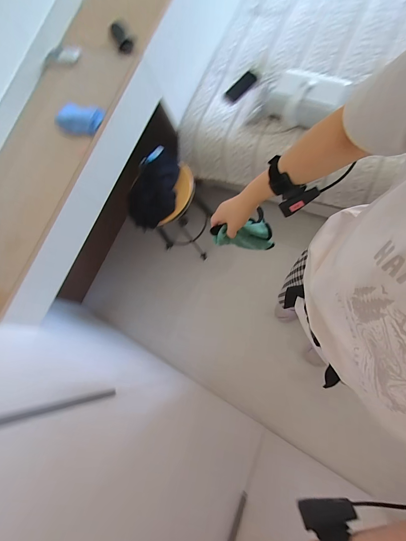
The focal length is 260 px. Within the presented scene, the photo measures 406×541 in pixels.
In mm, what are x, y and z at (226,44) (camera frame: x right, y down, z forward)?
(92, -901, 1125)

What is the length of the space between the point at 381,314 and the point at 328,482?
1.031 metres

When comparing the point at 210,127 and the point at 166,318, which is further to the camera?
the point at 166,318

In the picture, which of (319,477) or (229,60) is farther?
(229,60)

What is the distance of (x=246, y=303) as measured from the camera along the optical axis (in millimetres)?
1288

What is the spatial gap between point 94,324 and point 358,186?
4.117ft

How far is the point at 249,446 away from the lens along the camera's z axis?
3.221 feet

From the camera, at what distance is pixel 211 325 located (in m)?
1.276

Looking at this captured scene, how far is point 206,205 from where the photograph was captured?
138.4 centimetres

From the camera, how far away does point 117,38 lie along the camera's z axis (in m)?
0.929

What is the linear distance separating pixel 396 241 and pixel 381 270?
27 millimetres

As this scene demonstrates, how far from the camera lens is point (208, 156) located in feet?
3.754

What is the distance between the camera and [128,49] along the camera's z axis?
92.9cm

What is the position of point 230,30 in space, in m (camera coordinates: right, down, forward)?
(0.106, -0.945, 1.116)

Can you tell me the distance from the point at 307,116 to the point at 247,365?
40.95 inches

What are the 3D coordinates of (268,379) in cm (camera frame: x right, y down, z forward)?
(30.6, 52.0, 118.0)

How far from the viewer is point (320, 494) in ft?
2.785

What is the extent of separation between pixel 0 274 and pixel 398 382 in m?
1.251

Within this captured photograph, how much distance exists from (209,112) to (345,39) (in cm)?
52.2

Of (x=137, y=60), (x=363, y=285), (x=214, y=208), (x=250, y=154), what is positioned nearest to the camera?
(x=363, y=285)

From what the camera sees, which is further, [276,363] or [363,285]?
[276,363]

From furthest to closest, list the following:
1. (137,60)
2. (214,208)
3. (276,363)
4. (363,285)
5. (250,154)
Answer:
(214,208)
(276,363)
(250,154)
(137,60)
(363,285)

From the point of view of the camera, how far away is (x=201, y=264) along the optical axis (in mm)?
1407
